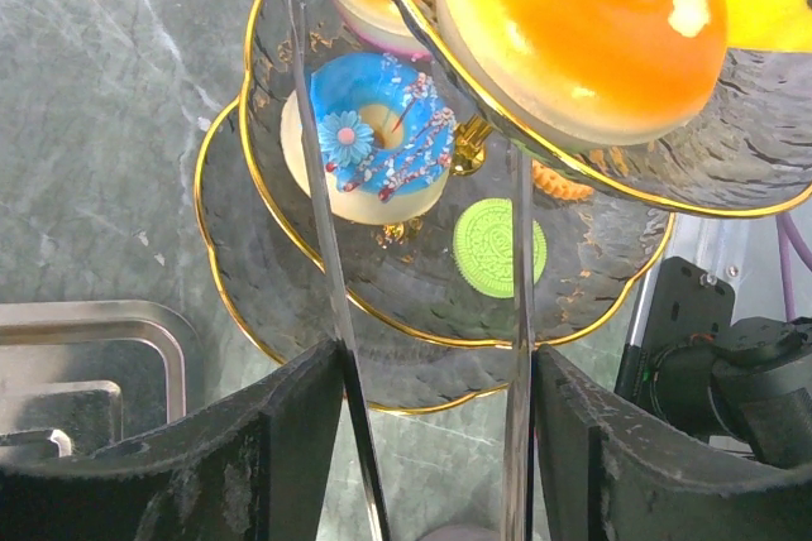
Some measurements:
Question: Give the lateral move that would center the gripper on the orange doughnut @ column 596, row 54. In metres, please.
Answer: right by 0.033 meters

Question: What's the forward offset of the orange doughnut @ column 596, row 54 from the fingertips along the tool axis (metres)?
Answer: 0.022 meters

